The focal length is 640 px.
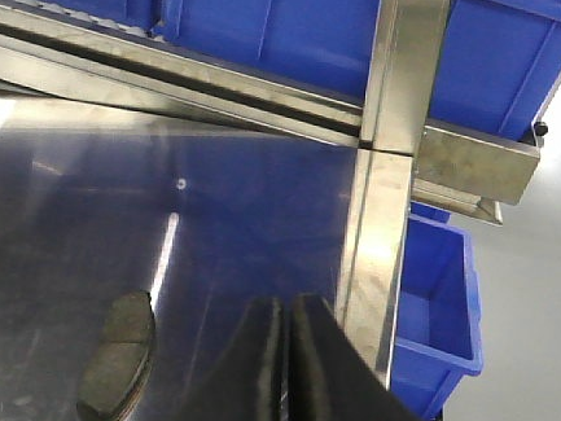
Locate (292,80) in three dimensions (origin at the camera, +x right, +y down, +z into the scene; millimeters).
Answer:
(13, -150, 734)

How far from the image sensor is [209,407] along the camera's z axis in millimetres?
81

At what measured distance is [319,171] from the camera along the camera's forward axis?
24.96 inches

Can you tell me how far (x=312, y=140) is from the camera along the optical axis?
0.69m

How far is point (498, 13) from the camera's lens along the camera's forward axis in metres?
0.67

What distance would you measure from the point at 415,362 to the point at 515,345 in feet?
1.67

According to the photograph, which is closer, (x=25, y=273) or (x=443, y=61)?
(x=25, y=273)

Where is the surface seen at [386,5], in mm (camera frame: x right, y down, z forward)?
(99, -192, 594)

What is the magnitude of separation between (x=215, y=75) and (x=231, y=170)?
0.15m

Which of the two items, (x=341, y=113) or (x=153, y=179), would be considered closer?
(x=153, y=179)

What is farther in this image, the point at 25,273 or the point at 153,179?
the point at 153,179

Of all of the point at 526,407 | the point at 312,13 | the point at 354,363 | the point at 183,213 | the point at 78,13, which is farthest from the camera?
the point at 526,407

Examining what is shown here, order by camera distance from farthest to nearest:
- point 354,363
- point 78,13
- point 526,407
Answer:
1. point 526,407
2. point 78,13
3. point 354,363

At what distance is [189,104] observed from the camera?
0.71m

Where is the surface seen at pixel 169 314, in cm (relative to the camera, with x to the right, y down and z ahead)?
(-7.9, 7.3, 45.8)

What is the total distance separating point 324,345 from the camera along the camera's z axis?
3.85 inches

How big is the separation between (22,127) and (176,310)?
12.33 inches

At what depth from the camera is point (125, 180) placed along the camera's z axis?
1.954 feet

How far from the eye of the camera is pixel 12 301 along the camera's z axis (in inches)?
18.04

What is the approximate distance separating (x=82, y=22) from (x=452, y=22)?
41.5 centimetres

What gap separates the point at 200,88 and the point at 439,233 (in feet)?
3.22

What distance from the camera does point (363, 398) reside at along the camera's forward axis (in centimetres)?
8.3

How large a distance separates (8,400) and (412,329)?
1.18 meters
